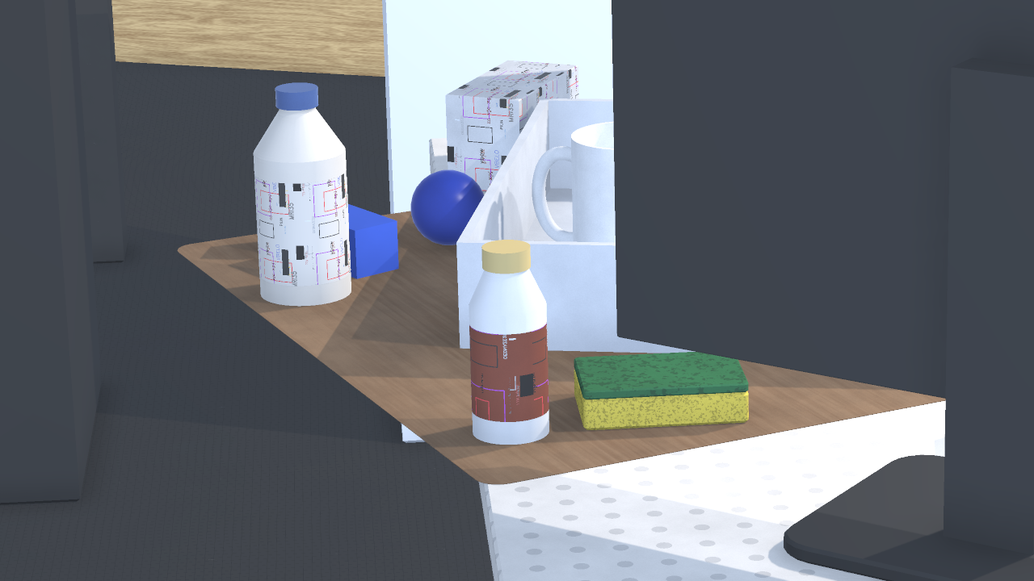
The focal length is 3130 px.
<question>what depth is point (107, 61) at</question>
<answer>4.40 meters.</answer>
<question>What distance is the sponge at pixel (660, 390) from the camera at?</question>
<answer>1.96 meters.</answer>
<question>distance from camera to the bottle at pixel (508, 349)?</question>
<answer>1.92 meters.</answer>
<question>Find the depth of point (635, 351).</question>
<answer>2.11 meters.</answer>
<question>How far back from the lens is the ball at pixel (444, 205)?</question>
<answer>2.33 meters.</answer>
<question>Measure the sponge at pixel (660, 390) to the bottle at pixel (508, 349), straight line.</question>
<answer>0.10 meters.</answer>
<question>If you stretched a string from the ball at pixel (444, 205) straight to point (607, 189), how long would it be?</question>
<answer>0.18 meters.</answer>
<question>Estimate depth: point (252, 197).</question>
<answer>4.81 meters.</answer>
